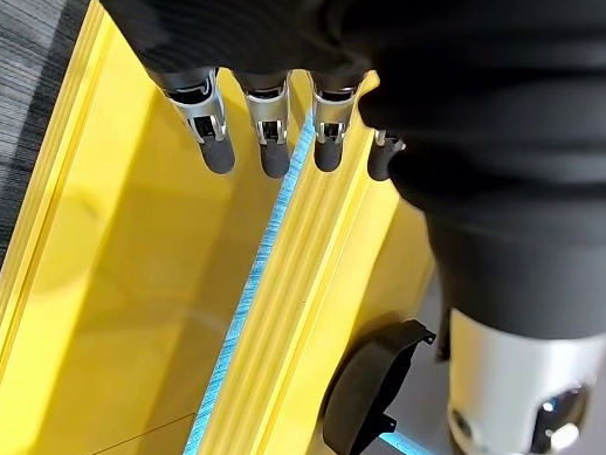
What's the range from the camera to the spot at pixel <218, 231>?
73.5cm

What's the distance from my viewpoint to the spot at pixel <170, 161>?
58.5cm

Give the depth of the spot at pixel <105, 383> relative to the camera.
60.5cm

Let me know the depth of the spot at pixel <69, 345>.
52.8cm

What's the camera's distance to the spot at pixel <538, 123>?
4.8cm

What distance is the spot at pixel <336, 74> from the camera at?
10.1cm

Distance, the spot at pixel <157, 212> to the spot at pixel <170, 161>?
8.4cm

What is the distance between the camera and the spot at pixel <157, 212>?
59.0cm

